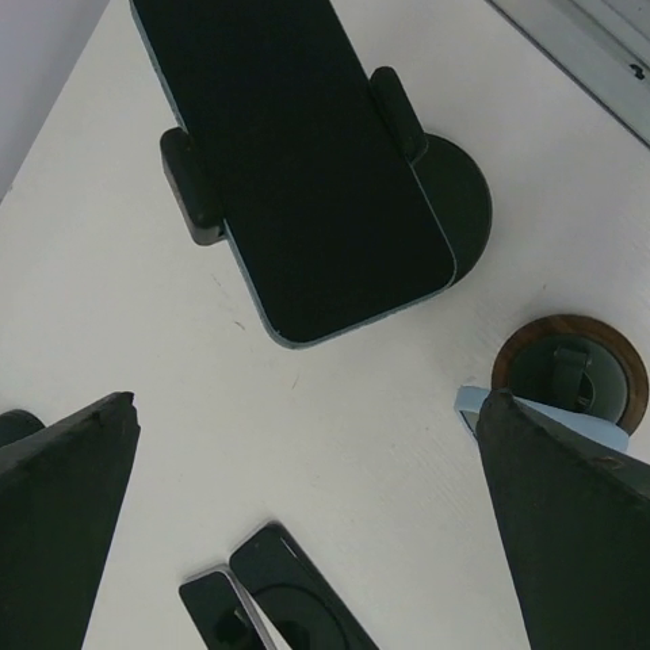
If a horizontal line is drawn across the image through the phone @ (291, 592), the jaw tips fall above it.
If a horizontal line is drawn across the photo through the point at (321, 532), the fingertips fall above it.
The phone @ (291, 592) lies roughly 407 millimeters from the fingertips.
